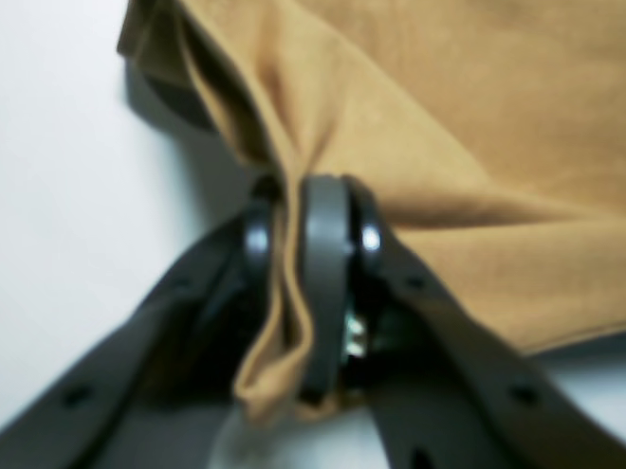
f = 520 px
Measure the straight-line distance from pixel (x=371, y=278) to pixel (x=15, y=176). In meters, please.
0.141 meters.
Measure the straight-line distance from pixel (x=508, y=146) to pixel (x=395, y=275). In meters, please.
0.094 meters.
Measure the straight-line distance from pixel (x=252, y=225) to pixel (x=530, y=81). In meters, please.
0.113 meters.
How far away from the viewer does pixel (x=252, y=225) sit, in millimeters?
102 millimeters.
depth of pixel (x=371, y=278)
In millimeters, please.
97 millimeters.
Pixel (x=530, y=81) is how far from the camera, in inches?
6.5 inches.
